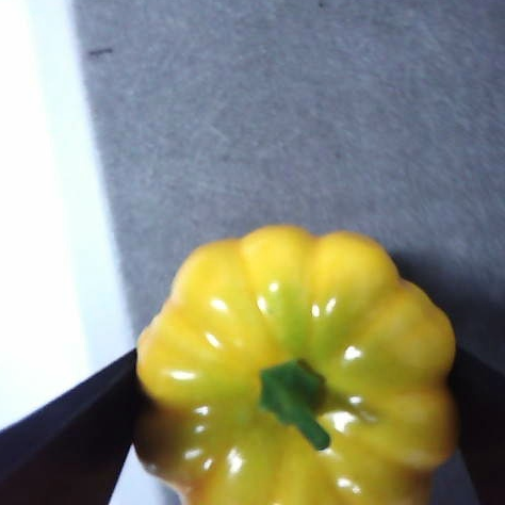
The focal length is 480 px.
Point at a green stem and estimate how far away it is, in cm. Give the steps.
Location: (292, 388)
Endpoints: (267, 409), (319, 403)
Apparent span = sqrt((319 - 267)^2 + (409 - 403)^2) = 52 px
True span: about 1.0 cm
Distance from the camera = focal length * true span / apparent span = 480 * 1.0 / 52 = 9.2 cm
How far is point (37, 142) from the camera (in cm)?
16.7
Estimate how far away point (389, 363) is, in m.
0.10
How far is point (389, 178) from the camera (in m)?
0.16
